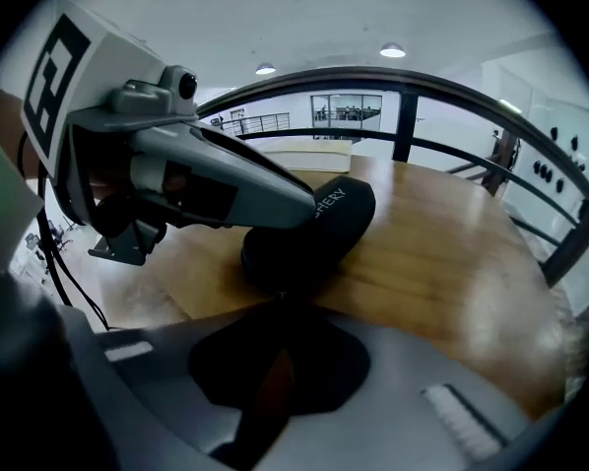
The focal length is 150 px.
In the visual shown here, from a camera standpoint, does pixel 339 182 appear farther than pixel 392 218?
No

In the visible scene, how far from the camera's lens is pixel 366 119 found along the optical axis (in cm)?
407.8

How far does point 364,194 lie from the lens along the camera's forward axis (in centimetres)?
13.7

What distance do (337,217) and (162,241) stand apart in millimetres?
251

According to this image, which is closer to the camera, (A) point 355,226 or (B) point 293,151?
(A) point 355,226

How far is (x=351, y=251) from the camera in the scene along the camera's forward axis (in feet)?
0.502

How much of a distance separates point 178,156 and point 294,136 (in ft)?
2.210

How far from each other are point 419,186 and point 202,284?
392mm

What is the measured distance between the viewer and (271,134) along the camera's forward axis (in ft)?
2.020

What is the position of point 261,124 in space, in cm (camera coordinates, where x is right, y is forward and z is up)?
(-109.6, 429.4, 378.4)

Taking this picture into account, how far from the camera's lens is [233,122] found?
387.7cm

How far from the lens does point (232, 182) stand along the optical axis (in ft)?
0.202

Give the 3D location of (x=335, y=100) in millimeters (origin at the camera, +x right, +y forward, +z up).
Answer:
(1478, 4001, 4678)

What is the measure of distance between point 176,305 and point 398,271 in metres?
0.221

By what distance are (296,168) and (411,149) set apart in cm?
45.1

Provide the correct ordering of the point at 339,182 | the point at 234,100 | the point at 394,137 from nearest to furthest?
the point at 339,182
the point at 394,137
the point at 234,100

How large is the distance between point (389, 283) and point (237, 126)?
18.314 ft

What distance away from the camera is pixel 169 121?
56 mm

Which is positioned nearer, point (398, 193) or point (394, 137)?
point (398, 193)

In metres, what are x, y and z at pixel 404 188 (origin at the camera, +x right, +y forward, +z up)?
(0.209, 0.242, 0.087)

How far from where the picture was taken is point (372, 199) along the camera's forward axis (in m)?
0.140

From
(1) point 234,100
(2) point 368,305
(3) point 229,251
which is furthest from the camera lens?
(1) point 234,100

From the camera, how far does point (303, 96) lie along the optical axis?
13.713 ft
